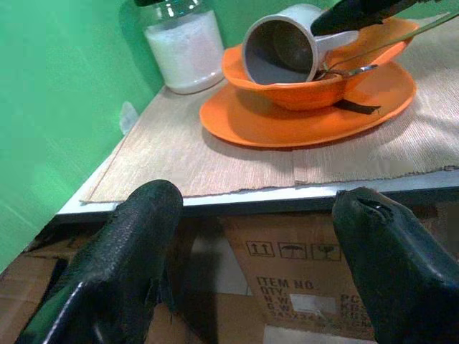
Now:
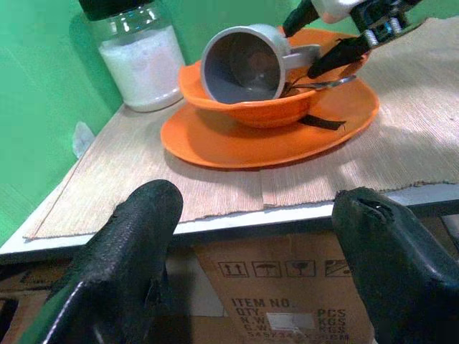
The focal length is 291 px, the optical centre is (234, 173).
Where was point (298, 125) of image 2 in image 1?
[332, 109]
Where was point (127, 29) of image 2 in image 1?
[171, 14]
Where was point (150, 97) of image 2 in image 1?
[190, 79]
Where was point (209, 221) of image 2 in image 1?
[243, 194]
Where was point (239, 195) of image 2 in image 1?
[272, 172]
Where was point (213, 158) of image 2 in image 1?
[248, 137]
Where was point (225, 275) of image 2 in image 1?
[252, 254]
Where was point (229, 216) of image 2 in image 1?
[262, 190]
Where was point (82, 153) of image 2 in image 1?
[127, 130]
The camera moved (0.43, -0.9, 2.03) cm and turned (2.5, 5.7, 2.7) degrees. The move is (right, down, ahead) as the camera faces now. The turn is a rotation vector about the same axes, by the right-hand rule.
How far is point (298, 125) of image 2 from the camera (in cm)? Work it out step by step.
In image 1: (332, 109)
Lens distortion: small
With the camera's turn undone = (332, 109) rotated by (-2.5, -5.7, -2.7) degrees = (297, 120)
Shift in y = 120 - 125 = -5 px, too small to triangulate
Depth ≈ 30.0 cm
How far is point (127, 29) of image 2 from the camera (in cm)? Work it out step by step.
In image 1: (171, 14)
Lens distortion: small
With the camera's turn undone = (171, 14) rotated by (-2.5, -5.7, -2.7) degrees = (134, 30)
Shift in x = 134 - 127 = 7 px, too small to triangulate
Depth ≈ 36.6 cm
